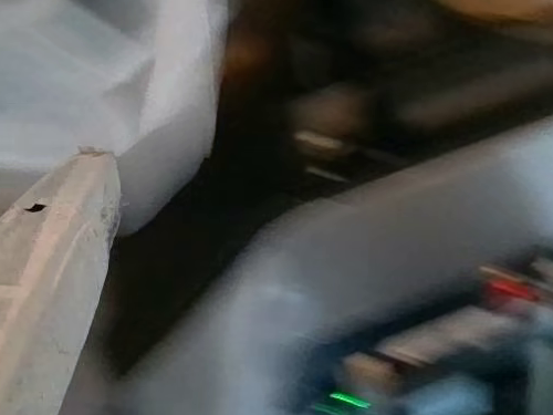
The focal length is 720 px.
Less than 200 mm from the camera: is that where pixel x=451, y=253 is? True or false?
false
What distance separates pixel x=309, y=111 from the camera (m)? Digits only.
0.377
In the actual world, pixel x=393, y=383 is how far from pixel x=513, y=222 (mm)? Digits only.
126
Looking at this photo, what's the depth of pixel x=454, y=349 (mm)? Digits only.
428
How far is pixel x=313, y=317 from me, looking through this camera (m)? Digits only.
0.370
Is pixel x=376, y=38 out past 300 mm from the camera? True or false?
true
